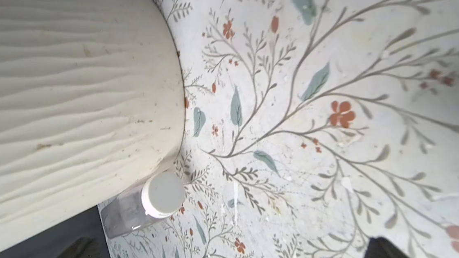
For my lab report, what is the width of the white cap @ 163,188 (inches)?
Around 1.6 inches
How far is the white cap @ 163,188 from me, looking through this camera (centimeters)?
Around 27.3 centimeters
